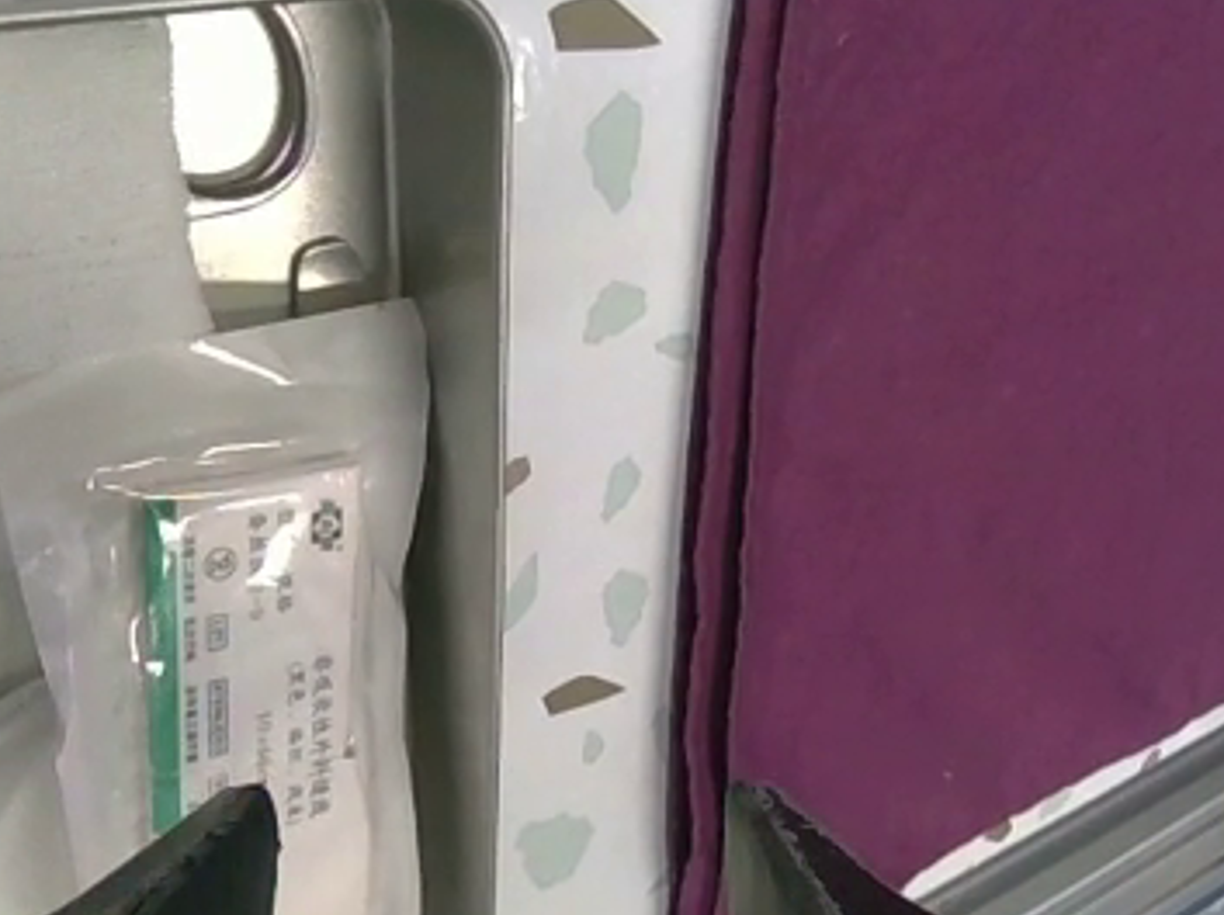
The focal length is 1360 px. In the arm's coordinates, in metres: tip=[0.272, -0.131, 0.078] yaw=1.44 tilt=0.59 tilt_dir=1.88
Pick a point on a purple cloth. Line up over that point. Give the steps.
Purple cloth: at (1191, 254)
Where the gripper would land: (313, 569)
Error right in the image ≈ 0.205 m
Error up in the image ≈ 0.001 m
Image right, in the arm's axes = (cos(yaw), sin(yaw)) = (cos(1.44), sin(1.44)) = (0.130, 0.991)
Image up, in the arm's axes = (-sin(yaw), cos(yaw)) = (-0.991, 0.130)
Move = error right × image right + error up × image up = 0.205 × (0.130, 0.991) + 0.001 × (-0.991, 0.130) = (0.026, 0.203) m
Goal = tip + move = (0.272, -0.131) + (0.026, 0.203) = (0.298, 0.072) m
Distance to move = √(0.026² + 0.203²) = 0.205 m
Already lined up (within 0.02 m)? 0.205 ≥ 0.02, so no
